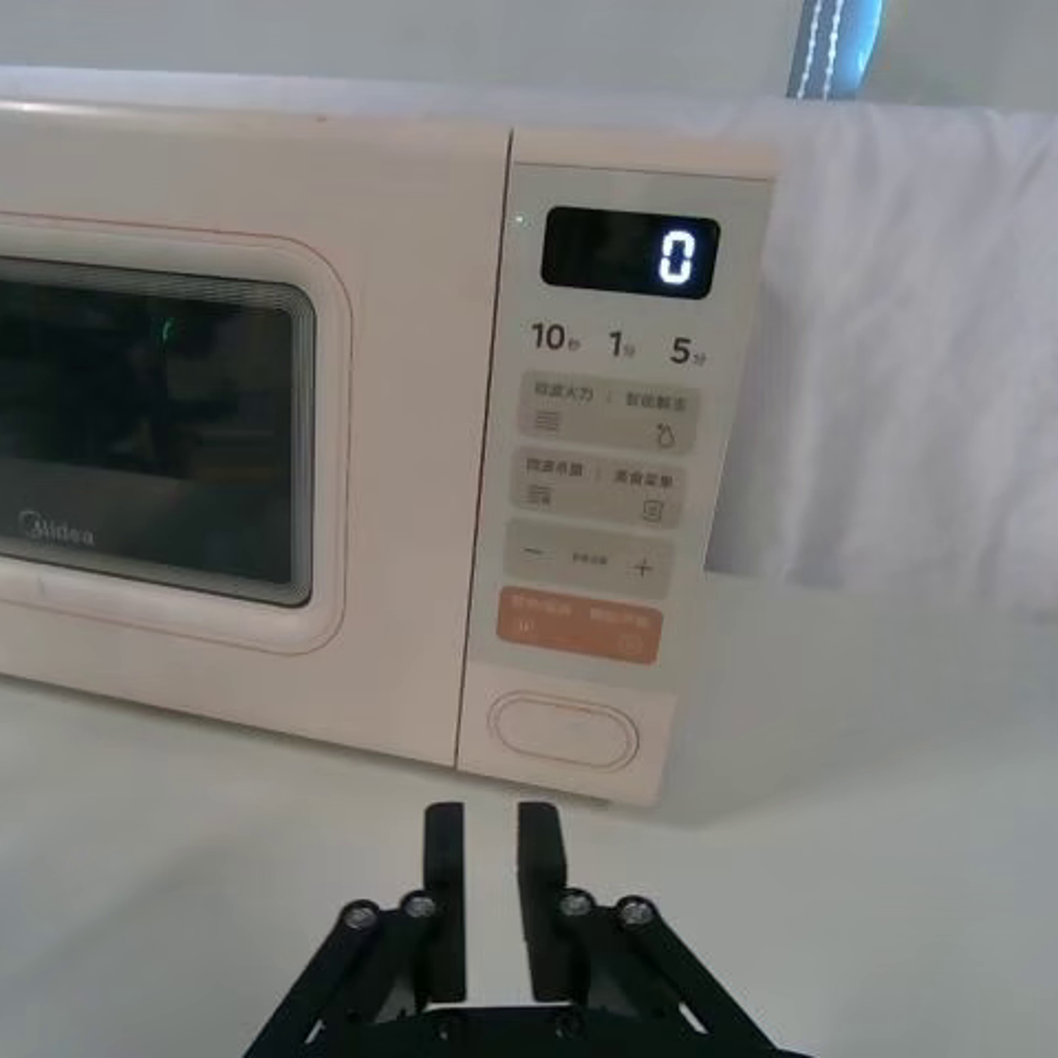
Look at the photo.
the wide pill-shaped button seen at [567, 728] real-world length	5.8 centimetres
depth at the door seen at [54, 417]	34.3 centimetres
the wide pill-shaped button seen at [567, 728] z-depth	33.3 centimetres
